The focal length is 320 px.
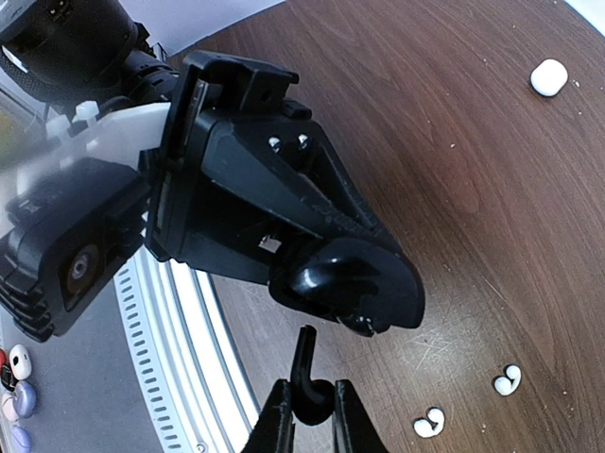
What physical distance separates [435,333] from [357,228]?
0.200 meters

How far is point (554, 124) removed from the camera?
0.290 metres

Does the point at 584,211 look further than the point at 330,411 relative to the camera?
Yes

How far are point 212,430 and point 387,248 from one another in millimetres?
294

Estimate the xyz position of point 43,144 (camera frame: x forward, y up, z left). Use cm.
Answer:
(6.8, 2.3, 7.5)

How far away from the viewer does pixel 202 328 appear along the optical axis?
0.303 m

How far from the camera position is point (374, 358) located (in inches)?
10.39

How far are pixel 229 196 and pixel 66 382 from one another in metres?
0.416

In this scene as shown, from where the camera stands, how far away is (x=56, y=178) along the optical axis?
2.63 inches

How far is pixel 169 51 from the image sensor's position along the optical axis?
495 millimetres

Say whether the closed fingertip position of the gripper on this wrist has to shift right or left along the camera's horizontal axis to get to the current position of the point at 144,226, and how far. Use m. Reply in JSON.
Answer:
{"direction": "left", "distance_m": 0.056}

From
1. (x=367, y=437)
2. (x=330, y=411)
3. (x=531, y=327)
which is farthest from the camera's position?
(x=531, y=327)

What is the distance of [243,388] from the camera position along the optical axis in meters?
0.277

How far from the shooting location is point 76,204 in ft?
0.214

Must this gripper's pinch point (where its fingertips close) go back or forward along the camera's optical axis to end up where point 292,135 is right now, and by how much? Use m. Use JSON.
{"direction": "forward", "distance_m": 0.034}

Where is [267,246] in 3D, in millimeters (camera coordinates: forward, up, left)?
(127, -9, 16)

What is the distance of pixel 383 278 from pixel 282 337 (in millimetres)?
225

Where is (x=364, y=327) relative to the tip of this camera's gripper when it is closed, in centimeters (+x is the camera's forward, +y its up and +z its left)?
(0.4, 2.2, -1.6)

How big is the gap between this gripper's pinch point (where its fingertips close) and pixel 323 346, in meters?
0.193

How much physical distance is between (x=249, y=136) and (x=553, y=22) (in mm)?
559

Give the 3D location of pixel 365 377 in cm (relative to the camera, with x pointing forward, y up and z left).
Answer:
(26.0, -13.6, -5.2)

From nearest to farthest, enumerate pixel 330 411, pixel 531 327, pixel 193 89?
pixel 330 411, pixel 193 89, pixel 531 327

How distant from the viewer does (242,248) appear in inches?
4.86

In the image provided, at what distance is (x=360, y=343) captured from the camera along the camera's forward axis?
0.271 meters

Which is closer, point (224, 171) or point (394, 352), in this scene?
point (224, 171)

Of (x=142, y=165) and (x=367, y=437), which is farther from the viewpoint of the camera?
(x=142, y=165)

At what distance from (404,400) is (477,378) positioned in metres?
0.070
